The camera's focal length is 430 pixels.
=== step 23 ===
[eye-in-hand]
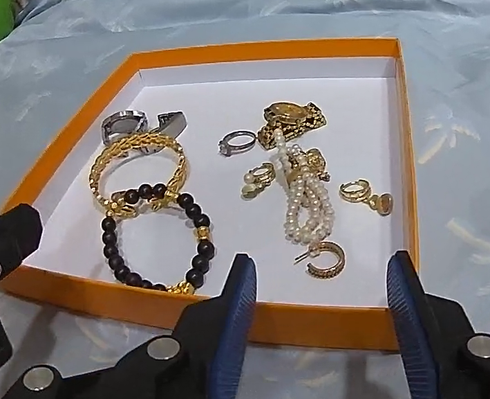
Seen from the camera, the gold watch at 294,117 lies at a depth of 24.4 cm.
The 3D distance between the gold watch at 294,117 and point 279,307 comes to 13.4 cm.
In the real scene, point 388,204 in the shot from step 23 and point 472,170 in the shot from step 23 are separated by 5.5 cm, point to point.
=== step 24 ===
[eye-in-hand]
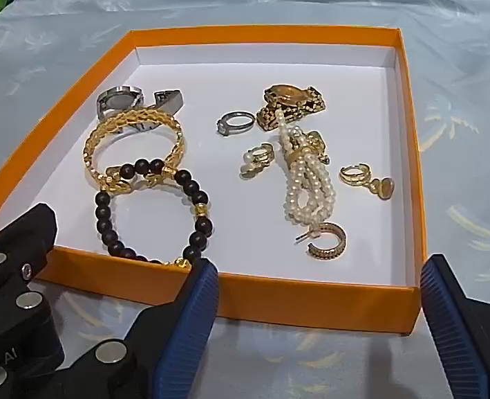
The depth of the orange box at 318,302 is 14.2 cm.
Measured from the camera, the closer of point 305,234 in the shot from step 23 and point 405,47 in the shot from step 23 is point 305,234 in the shot from step 23.
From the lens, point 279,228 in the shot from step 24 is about 19.5 cm away.
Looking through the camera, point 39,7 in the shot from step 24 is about 46.5 cm away.
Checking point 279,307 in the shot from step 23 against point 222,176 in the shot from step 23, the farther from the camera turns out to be point 222,176 in the shot from step 23.
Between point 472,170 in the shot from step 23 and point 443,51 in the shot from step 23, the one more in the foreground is point 472,170 in the shot from step 23.
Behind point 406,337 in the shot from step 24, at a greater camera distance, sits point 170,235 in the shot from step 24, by 5.4 cm.
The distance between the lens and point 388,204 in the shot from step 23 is 19.7 cm.
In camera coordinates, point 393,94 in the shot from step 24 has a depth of 25.8 cm.
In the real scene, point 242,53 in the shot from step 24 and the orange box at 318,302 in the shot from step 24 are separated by 21.7 cm, point to point.
